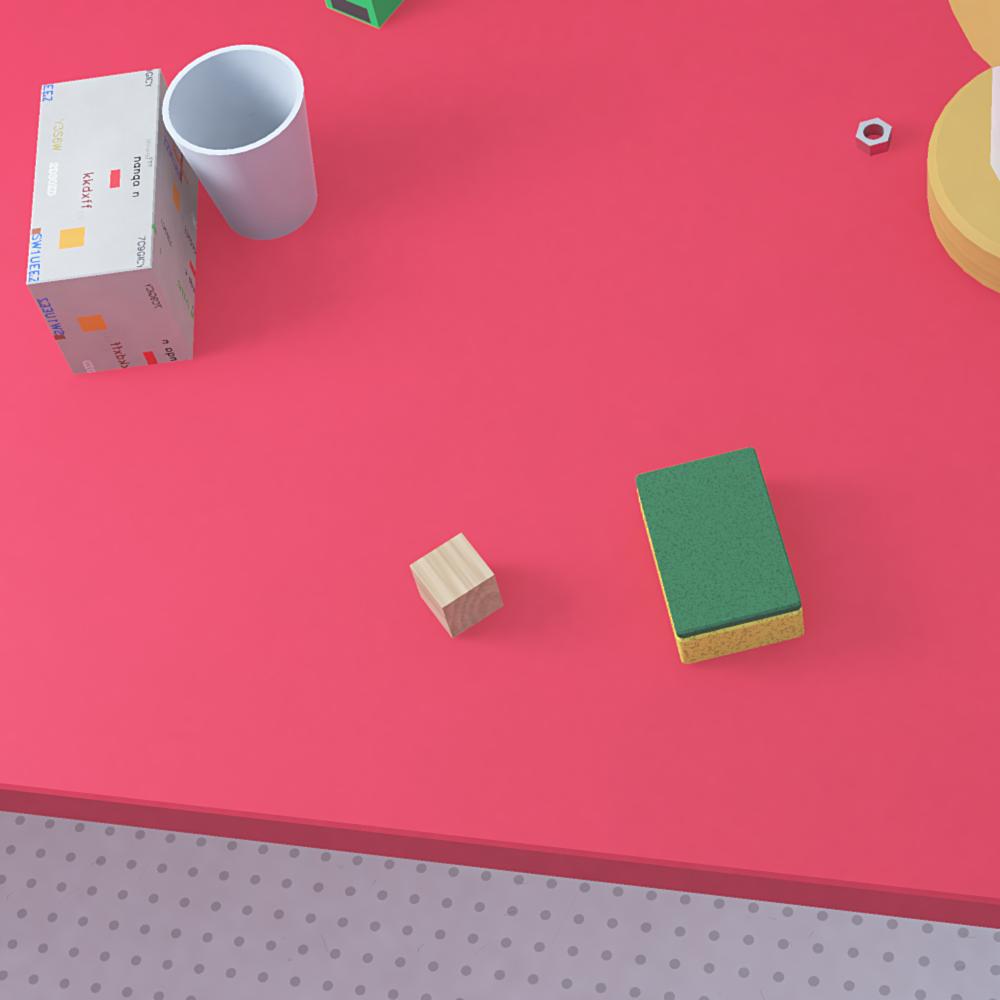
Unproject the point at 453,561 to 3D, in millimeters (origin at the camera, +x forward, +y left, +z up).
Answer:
(1099, 21, -28)

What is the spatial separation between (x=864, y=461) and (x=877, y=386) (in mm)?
43

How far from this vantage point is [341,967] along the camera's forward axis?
1.80m

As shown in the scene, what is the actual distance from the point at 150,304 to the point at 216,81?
13.0cm

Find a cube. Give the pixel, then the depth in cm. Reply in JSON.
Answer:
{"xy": [457, 585], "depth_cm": 109.2}

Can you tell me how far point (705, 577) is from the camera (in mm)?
1072

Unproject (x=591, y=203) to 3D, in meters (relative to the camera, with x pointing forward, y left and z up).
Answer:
(1.235, -0.047, 0.151)

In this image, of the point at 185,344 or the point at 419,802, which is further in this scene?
the point at 185,344

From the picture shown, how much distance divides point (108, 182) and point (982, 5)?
0.43m

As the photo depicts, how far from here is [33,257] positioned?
3.844 ft

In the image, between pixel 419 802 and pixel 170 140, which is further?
pixel 170 140

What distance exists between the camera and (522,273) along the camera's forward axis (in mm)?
1218

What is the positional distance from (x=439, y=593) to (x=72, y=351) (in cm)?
24.9

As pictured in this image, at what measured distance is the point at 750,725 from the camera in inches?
41.87

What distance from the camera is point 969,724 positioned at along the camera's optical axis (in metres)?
1.05

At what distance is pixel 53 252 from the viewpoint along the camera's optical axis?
1171 millimetres

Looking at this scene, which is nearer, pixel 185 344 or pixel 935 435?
pixel 935 435

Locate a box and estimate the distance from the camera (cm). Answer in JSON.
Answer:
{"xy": [113, 225], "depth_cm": 117.5}

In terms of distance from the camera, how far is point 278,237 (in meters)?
1.25
